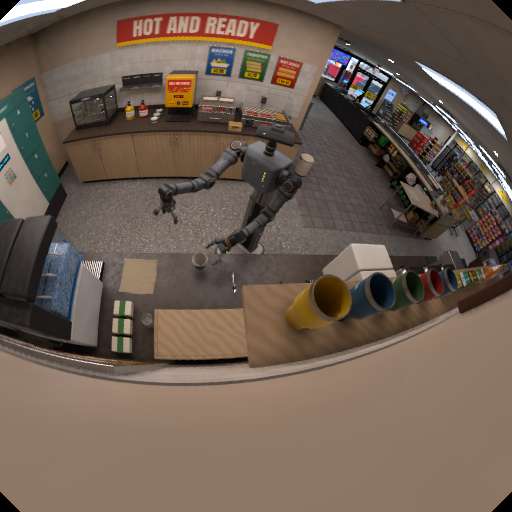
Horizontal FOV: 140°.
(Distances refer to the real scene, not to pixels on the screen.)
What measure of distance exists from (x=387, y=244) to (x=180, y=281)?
11.468 feet

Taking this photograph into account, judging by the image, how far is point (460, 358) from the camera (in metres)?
0.06

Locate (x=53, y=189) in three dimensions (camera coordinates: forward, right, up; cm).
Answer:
(186.8, -287.0, 94.3)

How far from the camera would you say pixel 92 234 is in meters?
2.13

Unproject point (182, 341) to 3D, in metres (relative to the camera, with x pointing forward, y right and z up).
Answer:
(0.725, -0.282, -0.328)

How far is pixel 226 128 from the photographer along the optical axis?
2248 mm

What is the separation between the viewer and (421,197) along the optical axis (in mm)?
3043

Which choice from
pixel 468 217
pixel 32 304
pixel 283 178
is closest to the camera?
pixel 32 304

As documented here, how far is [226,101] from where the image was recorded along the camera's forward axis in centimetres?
211.8

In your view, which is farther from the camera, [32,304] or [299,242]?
[299,242]

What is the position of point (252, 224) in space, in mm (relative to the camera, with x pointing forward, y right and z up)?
(1258, -21, 191)

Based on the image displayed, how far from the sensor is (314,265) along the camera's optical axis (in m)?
1.55

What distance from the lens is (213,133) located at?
2.22 metres

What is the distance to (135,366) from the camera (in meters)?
0.29

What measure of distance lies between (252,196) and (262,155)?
0.55m

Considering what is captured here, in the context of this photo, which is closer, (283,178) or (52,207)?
(283,178)

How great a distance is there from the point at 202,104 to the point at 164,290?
221.2 cm

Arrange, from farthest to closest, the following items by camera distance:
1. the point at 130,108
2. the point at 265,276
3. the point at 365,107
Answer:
1. the point at 365,107
2. the point at 130,108
3. the point at 265,276

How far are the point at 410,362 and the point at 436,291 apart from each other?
1.729 feet

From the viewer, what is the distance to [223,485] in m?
0.03

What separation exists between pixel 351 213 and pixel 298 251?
1482 mm

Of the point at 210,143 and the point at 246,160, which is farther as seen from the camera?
the point at 210,143

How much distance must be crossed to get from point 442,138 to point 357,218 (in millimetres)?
13739
